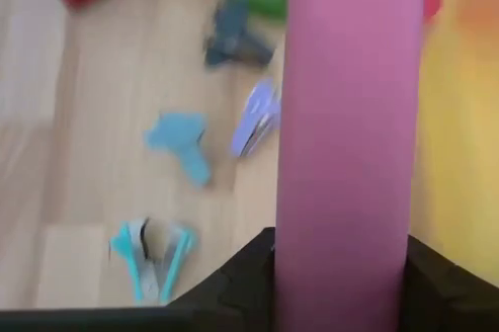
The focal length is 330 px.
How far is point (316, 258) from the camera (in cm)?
7.4
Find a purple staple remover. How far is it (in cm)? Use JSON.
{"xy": [262, 110], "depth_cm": 21.6}
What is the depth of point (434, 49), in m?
0.269
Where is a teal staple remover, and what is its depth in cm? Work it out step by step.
Location: (152, 272)
Opposite edges: (110, 243), (178, 272)
Span in the image = √((178 - 110)² + (272 - 243)²) = 74 px
Real span ≈ 4.5 cm
Depth = focal length × real span / span in the image = 330 × 4.5 / 74 = 20.1 cm
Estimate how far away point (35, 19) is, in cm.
26.6
